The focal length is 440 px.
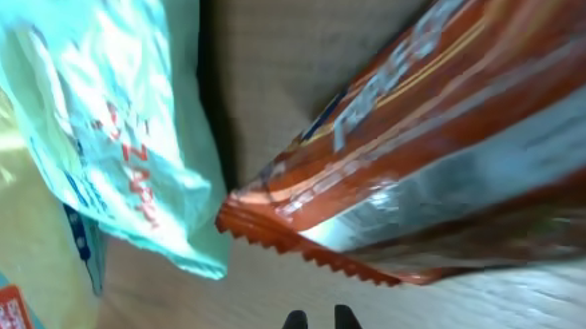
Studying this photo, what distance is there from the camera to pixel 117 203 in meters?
0.133

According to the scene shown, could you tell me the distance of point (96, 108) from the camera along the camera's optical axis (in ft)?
0.384

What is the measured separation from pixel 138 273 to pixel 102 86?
16.0cm

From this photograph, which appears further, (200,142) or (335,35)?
(200,142)

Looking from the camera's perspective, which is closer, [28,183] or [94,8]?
[94,8]

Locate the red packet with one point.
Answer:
(501, 121)

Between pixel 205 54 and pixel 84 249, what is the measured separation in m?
0.112

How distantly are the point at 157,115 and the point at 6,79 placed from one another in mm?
46

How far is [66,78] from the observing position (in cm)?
11.5

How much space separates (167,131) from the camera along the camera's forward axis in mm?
115

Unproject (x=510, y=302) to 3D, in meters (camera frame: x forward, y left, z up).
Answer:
(0.102, -0.053, -0.034)

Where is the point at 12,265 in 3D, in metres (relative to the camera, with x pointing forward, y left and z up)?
(0.173, 0.111, -0.040)

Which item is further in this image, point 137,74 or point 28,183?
point 28,183

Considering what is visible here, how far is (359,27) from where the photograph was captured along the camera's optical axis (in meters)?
0.091

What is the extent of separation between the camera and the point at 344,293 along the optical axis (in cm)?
14.0

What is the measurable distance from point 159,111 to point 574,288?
4.12 inches

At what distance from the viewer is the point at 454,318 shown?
0.116 m

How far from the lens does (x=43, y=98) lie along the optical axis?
4.86 inches
